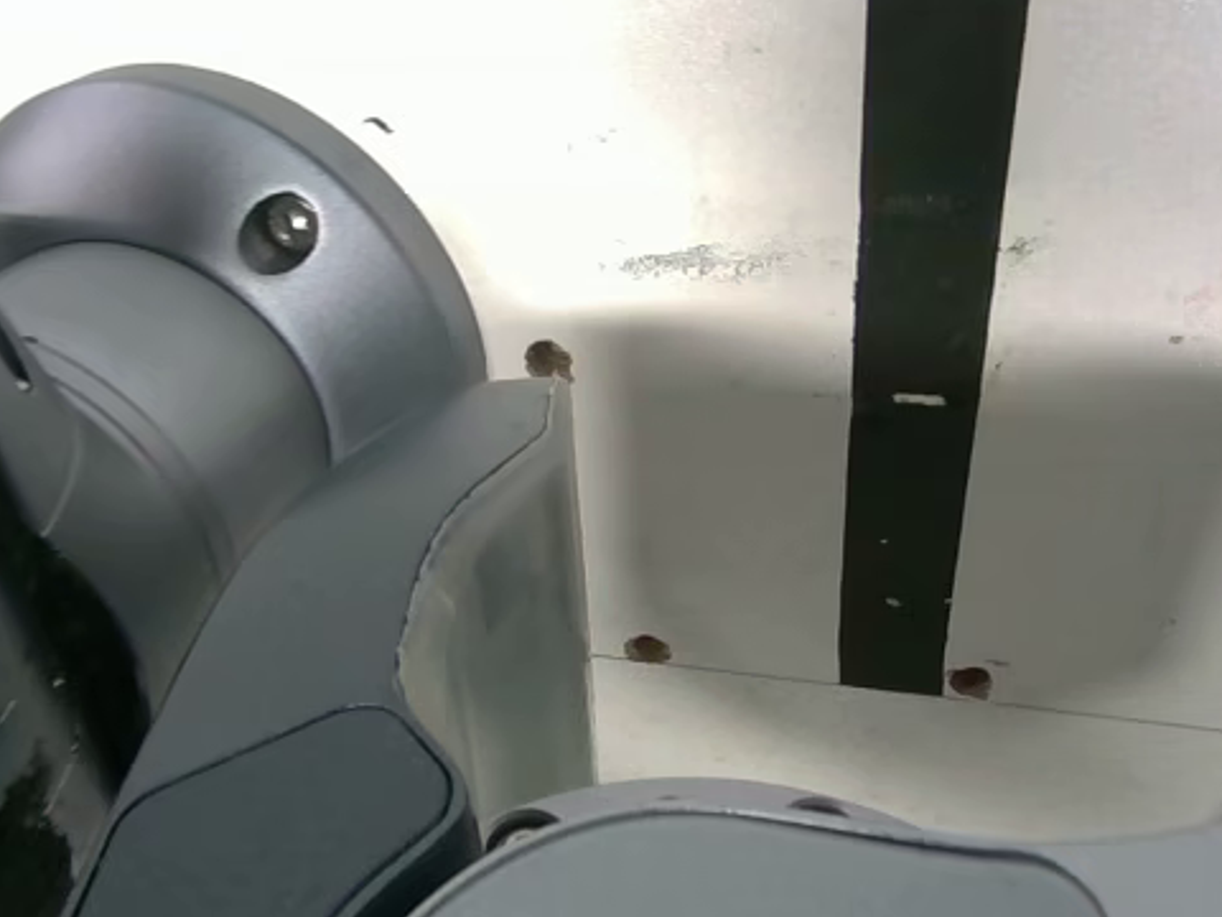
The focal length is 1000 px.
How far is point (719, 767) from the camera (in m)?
0.228
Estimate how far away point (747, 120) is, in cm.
14.4
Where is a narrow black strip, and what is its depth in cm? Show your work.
Location: (933, 276)
Edge pixels: (856, 276), (993, 282)
Size in pixels = √((993 - 856)² + (282 - 276)²) = 137 px
True size ≈ 2.0 cm
Depth = focal length × true size / size in pixels = 1000 × 2.0 / 137 = 14.6 cm
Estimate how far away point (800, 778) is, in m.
0.222
